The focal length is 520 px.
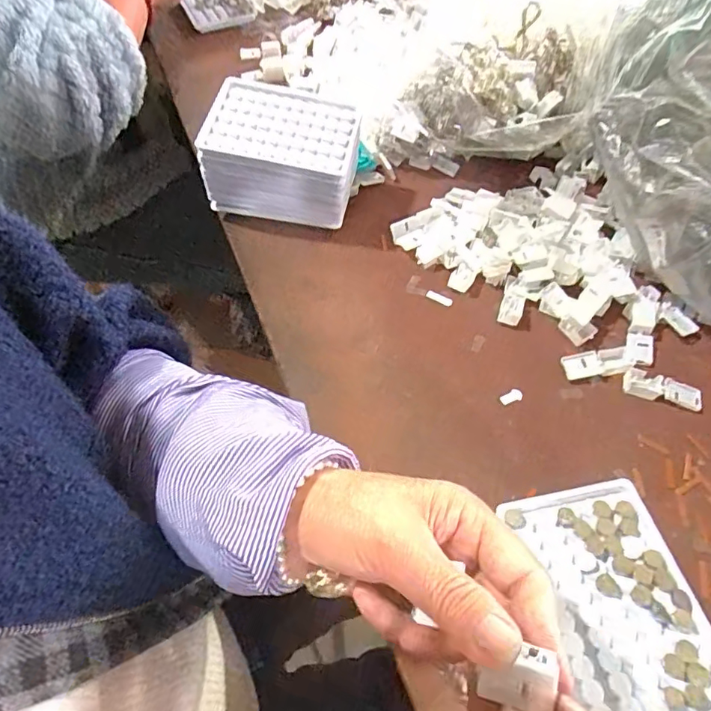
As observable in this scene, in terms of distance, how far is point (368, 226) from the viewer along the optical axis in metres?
0.511

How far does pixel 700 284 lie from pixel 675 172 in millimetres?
90

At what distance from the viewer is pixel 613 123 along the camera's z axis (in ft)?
1.422

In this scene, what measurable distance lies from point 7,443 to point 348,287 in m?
0.318

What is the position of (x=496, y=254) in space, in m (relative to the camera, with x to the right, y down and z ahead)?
(0.125, -0.089, 0.464)

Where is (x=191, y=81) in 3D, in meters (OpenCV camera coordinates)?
(-0.233, -0.389, 0.746)

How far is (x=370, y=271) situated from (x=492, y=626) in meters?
0.351

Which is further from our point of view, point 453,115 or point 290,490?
point 453,115

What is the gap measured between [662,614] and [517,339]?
21.7 cm

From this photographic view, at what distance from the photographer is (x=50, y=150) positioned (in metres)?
0.612

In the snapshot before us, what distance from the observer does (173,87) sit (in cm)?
75.1

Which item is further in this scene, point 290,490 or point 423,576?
point 290,490

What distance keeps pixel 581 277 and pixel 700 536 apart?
21.9cm

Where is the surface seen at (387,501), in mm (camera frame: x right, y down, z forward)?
(14, 66, 236)

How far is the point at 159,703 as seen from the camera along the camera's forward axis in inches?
10.82

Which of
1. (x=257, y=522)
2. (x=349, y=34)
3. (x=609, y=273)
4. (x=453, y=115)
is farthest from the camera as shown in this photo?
(x=349, y=34)

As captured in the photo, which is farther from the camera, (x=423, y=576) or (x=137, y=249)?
(x=137, y=249)

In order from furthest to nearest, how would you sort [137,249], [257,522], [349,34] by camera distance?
1. [137,249]
2. [349,34]
3. [257,522]

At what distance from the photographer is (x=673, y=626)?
0.298 metres

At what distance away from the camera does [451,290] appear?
46.7 centimetres

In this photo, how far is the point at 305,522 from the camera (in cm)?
23.7

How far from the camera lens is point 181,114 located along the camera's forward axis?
0.752 m

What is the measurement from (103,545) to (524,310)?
0.362 meters
